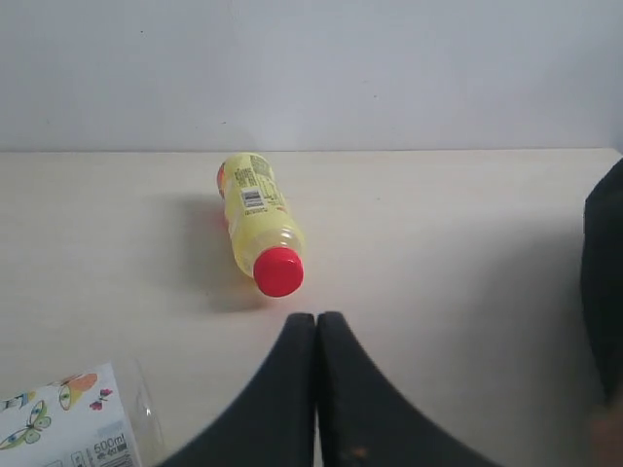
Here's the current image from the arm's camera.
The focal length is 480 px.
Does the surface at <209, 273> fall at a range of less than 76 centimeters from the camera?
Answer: Yes
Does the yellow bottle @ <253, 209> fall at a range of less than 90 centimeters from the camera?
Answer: Yes
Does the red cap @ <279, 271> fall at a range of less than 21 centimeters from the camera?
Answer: No
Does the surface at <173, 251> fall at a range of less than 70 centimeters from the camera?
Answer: Yes
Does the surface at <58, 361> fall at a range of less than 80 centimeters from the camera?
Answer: Yes
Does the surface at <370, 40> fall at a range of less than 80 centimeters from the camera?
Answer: Yes
